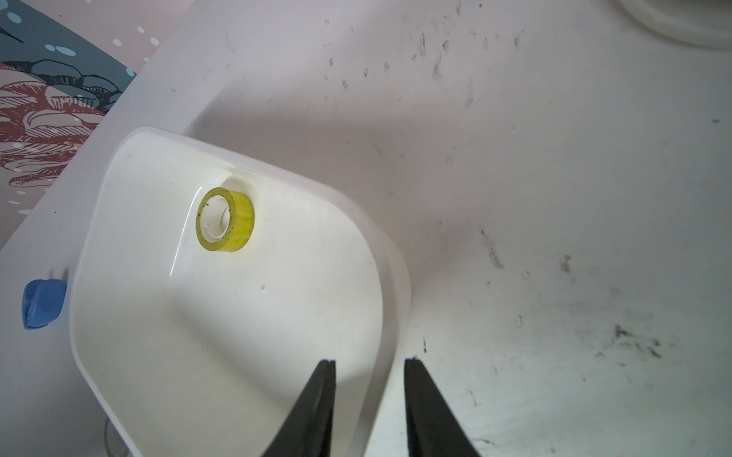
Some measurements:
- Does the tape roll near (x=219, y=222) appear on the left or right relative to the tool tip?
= left
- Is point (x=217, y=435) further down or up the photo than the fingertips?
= down
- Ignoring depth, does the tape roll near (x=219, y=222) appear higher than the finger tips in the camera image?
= yes
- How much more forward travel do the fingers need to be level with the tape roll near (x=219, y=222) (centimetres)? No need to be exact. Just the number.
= 13
